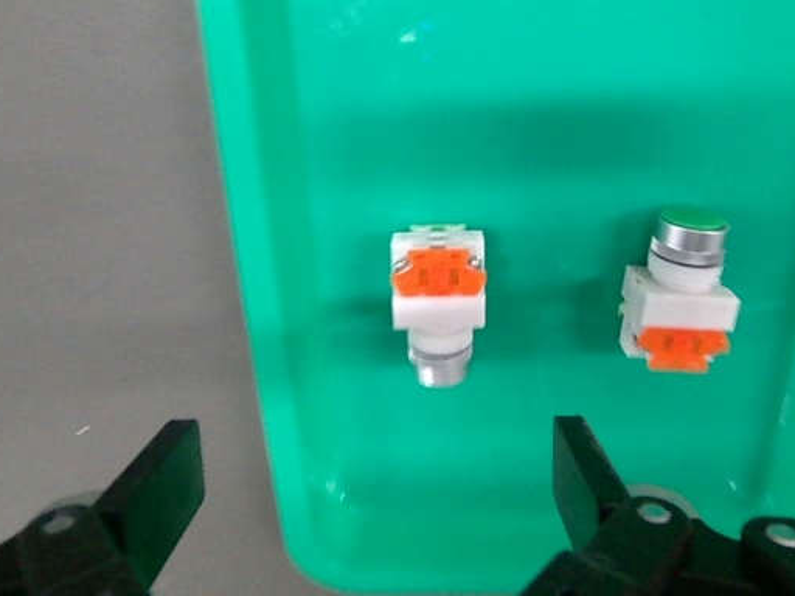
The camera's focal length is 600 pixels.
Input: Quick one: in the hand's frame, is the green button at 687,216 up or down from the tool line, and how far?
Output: up 6.1 cm
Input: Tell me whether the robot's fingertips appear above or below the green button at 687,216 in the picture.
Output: below
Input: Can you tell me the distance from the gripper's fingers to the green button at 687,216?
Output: about 15.7 cm
